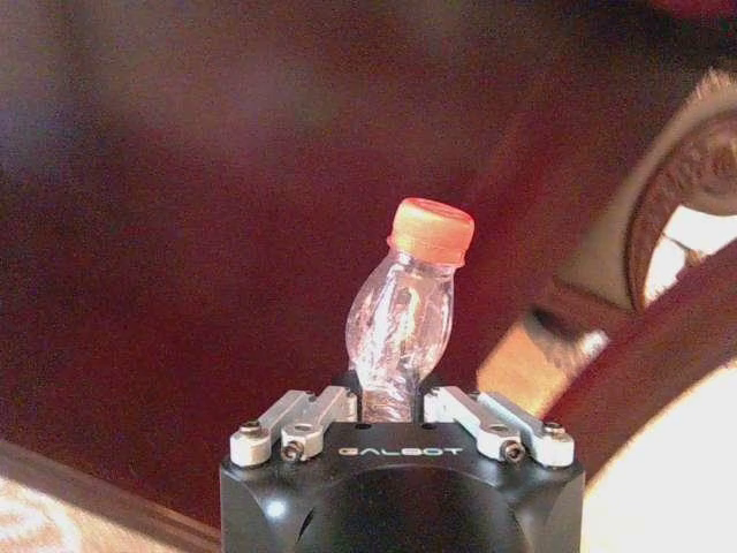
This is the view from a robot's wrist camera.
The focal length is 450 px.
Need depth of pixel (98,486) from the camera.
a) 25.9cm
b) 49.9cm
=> b) 49.9cm
